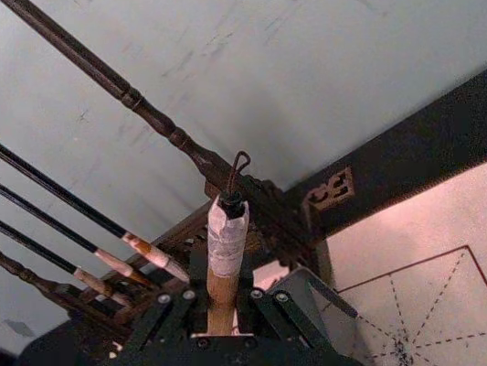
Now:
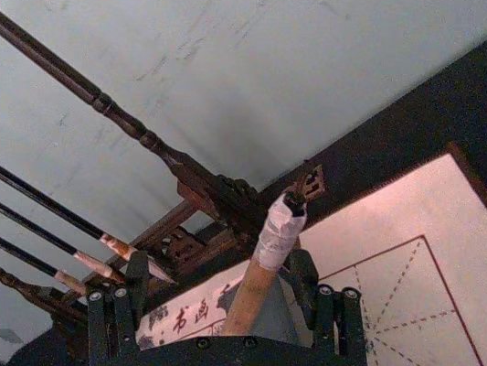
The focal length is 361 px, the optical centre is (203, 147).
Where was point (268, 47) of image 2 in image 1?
[299, 44]
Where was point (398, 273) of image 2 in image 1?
[440, 284]
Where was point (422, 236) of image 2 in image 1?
[466, 246]
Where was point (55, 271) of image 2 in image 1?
[74, 268]
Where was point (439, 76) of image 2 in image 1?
[481, 77]
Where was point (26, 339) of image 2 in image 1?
[39, 333]
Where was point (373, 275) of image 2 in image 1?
[410, 286]
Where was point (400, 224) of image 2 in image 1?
[440, 232]
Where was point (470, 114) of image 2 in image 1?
out of view
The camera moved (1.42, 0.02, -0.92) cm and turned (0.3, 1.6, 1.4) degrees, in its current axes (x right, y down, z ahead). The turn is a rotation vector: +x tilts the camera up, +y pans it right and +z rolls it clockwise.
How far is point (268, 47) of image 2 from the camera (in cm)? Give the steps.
In image 1: (299, 44)
Lens distortion: small
Corrected for the turn = (299, 44) rotated by (-0.3, -1.6, -1.4) degrees = (286, 45)
Disparity in x = 286 - 268 = 18 px
Pixels from centre = 286 - 203 = 83 px
Depth = (focal length * move right - pixels from centre * move ahead) / disparity = (361 * 1.42 - 83 * (-0.92)) / 18 = (512.62 - (-76.36)) / 18 = 588.98 / 18 = 32.7 cm
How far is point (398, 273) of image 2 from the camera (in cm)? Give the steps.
In image 1: (440, 284)
Lens distortion: small
Corrected for the turn = (440, 284) rotated by (-0.3, -1.6, -1.4) degrees = (429, 278)
Disparity in x = 429 - 398 = 31 px
Pixels from centre = 429 - 203 = 226 px
Depth = (focal length * move right - pixels from centre * move ahead) / disparity = (361 * 1.42 - 226 * (-0.92)) / 31 = (512.62 - (-207.92)) / 31 = 720.54 / 31 = 23.2 cm
